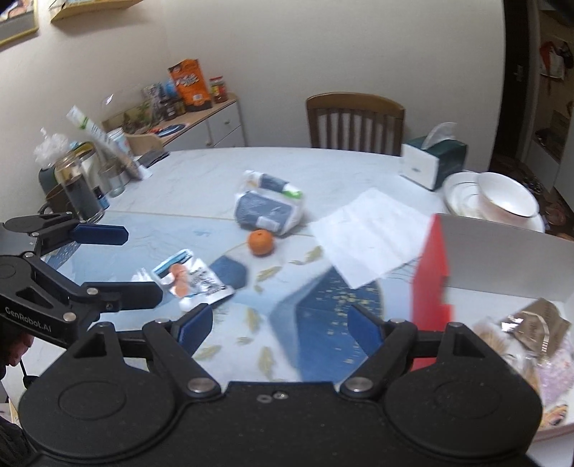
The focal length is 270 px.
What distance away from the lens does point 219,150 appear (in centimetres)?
71.3

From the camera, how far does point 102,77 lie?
0.745 metres

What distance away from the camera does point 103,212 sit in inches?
21.51

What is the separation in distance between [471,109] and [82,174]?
1447mm

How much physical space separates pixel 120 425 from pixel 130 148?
3.281ft

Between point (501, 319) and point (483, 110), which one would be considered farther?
point (483, 110)

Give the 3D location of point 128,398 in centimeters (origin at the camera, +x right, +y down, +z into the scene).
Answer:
(-3.3, 3.3, 4.4)

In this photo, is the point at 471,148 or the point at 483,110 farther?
the point at 471,148

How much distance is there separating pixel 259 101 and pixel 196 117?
0.364 meters

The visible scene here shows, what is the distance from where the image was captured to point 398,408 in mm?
44

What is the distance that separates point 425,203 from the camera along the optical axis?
42.9 centimetres

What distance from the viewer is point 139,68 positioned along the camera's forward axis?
0.912 m

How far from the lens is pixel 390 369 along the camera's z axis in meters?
0.063

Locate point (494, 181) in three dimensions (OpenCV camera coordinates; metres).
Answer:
(0.343, -0.104, 0.321)

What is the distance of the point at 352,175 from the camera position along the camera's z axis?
0.520m

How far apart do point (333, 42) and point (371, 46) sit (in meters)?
0.168

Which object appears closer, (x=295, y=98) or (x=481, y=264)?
(x=481, y=264)

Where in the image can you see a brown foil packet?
(538, 320)
